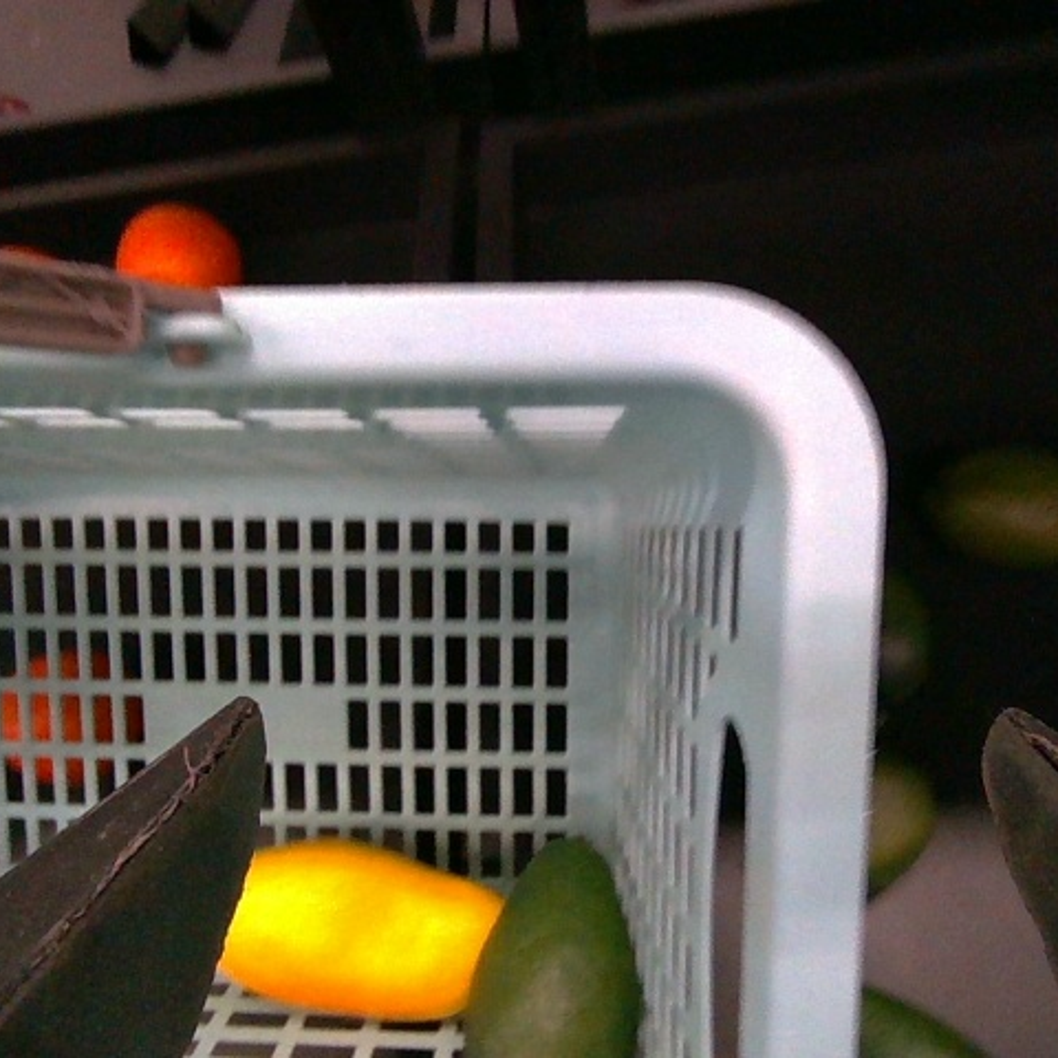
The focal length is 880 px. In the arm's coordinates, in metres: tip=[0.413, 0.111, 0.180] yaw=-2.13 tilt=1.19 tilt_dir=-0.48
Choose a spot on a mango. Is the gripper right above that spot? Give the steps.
Mango: pixel (355, 929)
Where the gripper would land: (695, 999)
Offset right in the image ≈ -0.124 m
Offset up in the image ≈ 0.038 m
Image right, in the arm's axes = (cos(yaw), sin(yaw)) = (cos(-2.13), sin(-2.13)) = (-0.531, -0.848)
Image up, in the arm's axes = (-sin(yaw), cos(yaw)) = (0.848, -0.531)
Move = offset right · image right + offset up · image up = -0.124 · (-0.531, -0.848) + 0.038 · (0.848, -0.531) = (0.098, 0.085) m
New position = tip + move = (0.413, 0.111) + (0.098, 0.085) = (0.511, 0.196) m
Length of the move = √(0.098² + 0.085²) = 0.130 m
Lined up (within 0.02 m)? 0.130 ≥ 0.02, so no
